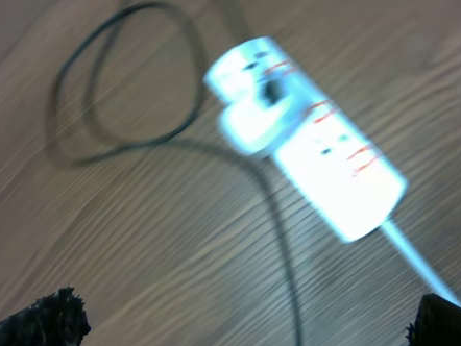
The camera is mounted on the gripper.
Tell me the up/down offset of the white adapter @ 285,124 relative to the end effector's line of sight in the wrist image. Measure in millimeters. 4 millimeters up.
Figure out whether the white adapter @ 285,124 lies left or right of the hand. Right.
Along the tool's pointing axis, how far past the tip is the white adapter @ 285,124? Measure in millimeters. 193 millimeters.
